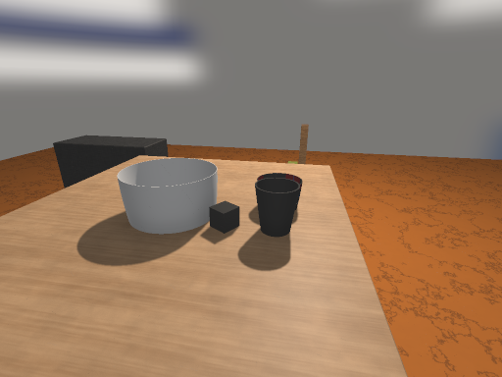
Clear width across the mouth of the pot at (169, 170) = 8.4 inches
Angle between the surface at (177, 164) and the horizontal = 89°
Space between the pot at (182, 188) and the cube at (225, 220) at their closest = 0.5 inches
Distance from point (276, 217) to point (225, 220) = 4.1 inches
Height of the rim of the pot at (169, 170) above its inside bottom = 3.9 inches
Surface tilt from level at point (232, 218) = 90°
